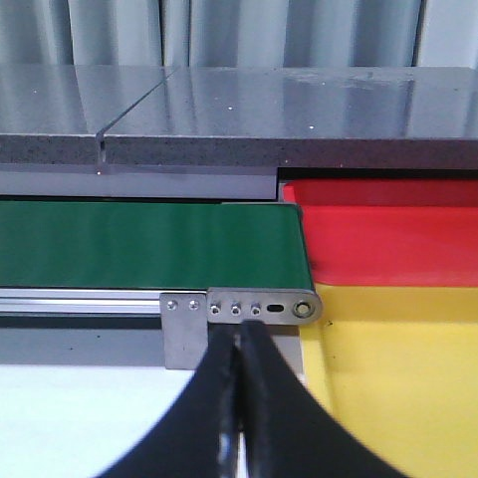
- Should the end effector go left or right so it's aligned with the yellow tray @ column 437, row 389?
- Right.
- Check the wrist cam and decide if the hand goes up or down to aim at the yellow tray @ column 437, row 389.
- Down.
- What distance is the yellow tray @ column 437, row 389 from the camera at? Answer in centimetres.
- 34.8 centimeters.
